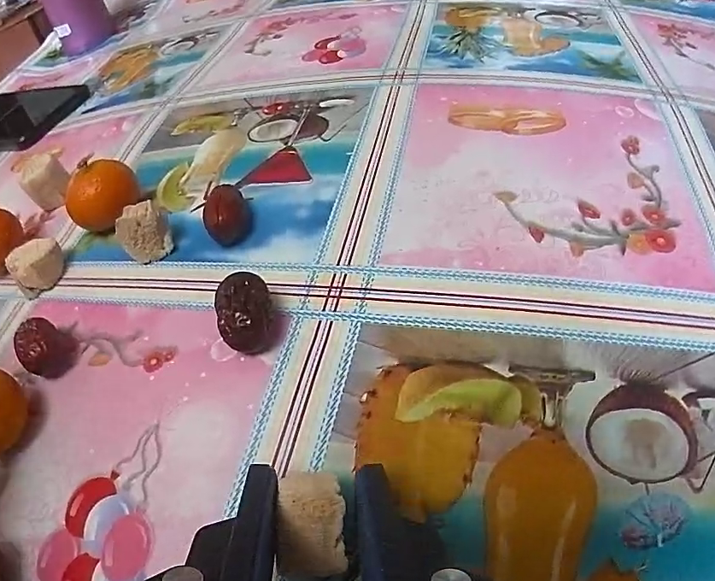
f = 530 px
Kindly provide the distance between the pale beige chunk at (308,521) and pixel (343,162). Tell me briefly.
About 157 mm.
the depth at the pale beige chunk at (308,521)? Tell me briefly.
The camera is 105 mm from the pale beige chunk at (308,521).
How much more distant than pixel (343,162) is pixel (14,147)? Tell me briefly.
About 101 mm.
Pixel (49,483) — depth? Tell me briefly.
It's about 139 mm away.
